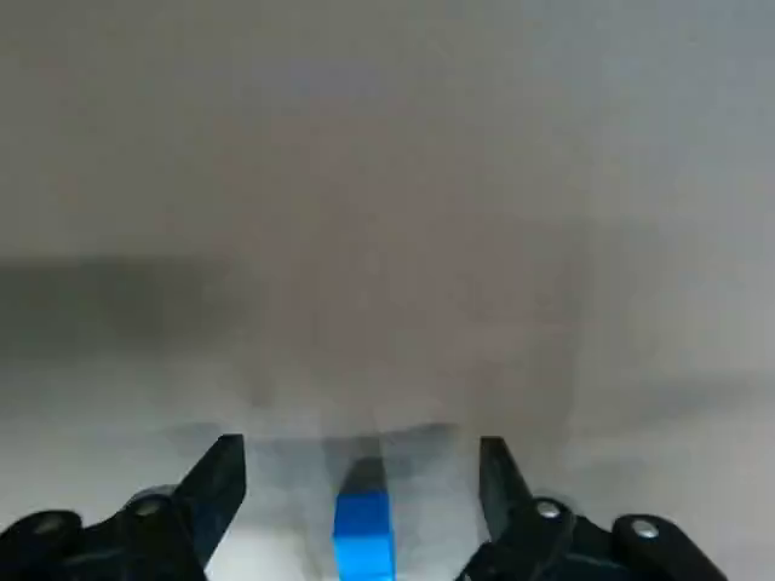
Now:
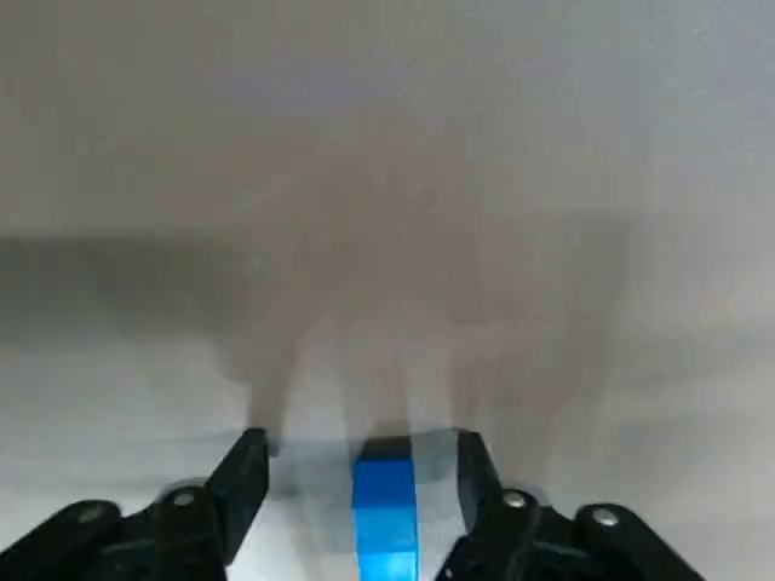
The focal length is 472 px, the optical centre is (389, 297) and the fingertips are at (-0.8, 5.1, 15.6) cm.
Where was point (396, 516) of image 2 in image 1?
[373, 545]
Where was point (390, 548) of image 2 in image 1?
[368, 574]
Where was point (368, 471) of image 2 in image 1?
[347, 504]
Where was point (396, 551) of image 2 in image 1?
[374, 575]
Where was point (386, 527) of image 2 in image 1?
[365, 556]
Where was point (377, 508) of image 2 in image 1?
[355, 538]
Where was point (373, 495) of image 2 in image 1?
[352, 526]
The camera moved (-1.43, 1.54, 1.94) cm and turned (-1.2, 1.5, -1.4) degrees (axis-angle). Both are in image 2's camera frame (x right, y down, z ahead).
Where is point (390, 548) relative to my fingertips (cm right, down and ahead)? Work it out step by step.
In image 1: (368, 574)
Lens distortion: small
With the camera's turn undone = (368, 574) rotated by (1.2, -1.5, 1.4) degrees = (349, 561)
Shift in x = 349 - 390 = -41 px
Pixels from centre = 349 - 389 = -40 px
Depth = (focal length * move right - pixels from centre * move ahead) / shift = (472 * (-1.43) - (-40) * 1.94) / (-41) = (-674.96 - (-77.6)) / (-41) = -597.36 / (-41) = 14.6 cm
Right of the camera = (x - centre x) * depth / focal length = (390 - 389) * 14.6 / 472 = 0.0 cm
Down from the camera = (y - centre y) * depth / focal length = (548 - 297) * 14.6 / 472 = 7.8 cm
From the fingertips = (right, down, depth) - fingertips = (0.0, 7.8, 14.6) - (-0.8, 5.1, 15.6) = (0.8, 2.7, -1.0) cm
Is that point where the fingertips would close? no
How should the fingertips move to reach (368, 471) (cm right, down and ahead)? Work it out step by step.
In image 1: (347, 504)
Lens distortion: small
With the camera's turn undone = (347, 504) rotated by (1.2, -1.5, 1.4) degrees = (330, 492)
Shift in x = 330 - 368 = -38 px
Pixels from centre = 330 - 389 = -59 px
Depth = (focal length * move right - pixels from centre * move ahead) / shift = (472 * (-1.43) - (-59) * 1.94) / (-38) = (-674.96 - (-114.46)) / (-38) = -560.5 / (-38) = 14.8 cm
Right of the camera = (x - centre x) * depth / focal length = (368 - 389) * 14.8 / 472 = -0.7 cm
Down from the camera = (y - centre y) * depth / focal length = (471 - 297) * 14.8 / 472 = 5.5 cm
From the fingertips = (right, down, depth) - fingertips = (-0.7, 5.5, 14.8) - (-0.8, 5.1, 15.6) = (0.1, 0.4, -0.8) cm
Is that point where the fingertips would close? yes
